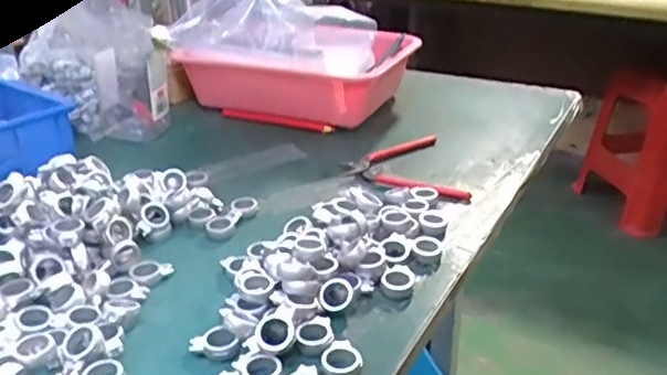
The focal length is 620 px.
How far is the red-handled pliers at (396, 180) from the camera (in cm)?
66.0
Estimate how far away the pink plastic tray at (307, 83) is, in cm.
83.0
